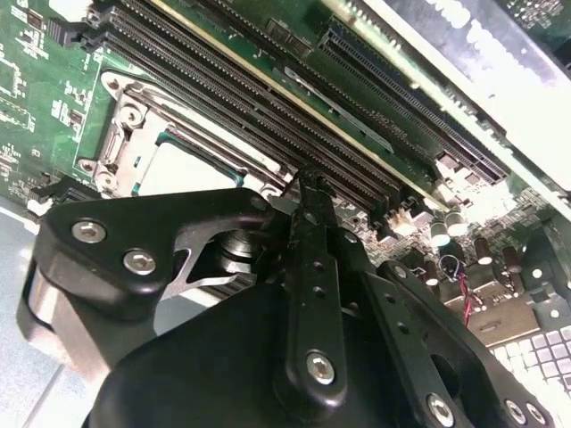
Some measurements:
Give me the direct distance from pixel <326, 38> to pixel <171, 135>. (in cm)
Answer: Around 7.8 centimeters.
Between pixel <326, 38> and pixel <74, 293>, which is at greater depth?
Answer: Pixel <326, 38>.
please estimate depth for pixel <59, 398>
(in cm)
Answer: Around 17.5 centimeters.
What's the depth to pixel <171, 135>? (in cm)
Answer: Around 15.3 centimeters.
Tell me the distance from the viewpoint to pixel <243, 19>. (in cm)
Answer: Around 12.1 centimeters.
